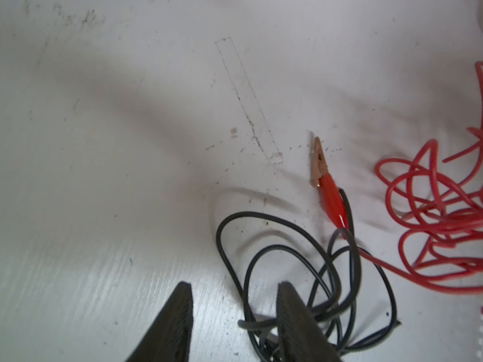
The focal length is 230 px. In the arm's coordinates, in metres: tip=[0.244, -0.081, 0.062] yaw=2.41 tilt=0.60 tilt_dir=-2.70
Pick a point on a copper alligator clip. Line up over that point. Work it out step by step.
Copper alligator clip: at (319, 168)
Where the gripper would land: (212, 257)
Offset right in the image ~ 0.077 m
Offset up in the image ~ 0.055 m
Image right, in the arm's axes = (cos(yaw), sin(yaw)) = (cos(2.41), sin(2.41)) = (-0.744, 0.668)
Image up, in the arm's axes = (-sin(yaw), cos(yaw)) = (-0.668, -0.744)
Move = offset right * image right + offset up * image up = 0.077 * (-0.744, 0.668) + 0.055 * (-0.668, -0.744) = (-0.094, 0.011) m
New position = tip + move = (0.244, -0.081) + (-0.094, 0.011) = (0.150, -0.070) m
Length of the move = sqrt((-0.094)**2 + 0.011**2) = 0.095 m
Lined up before the move (within 0.02 m)? 0.095 >= 0.02, so no
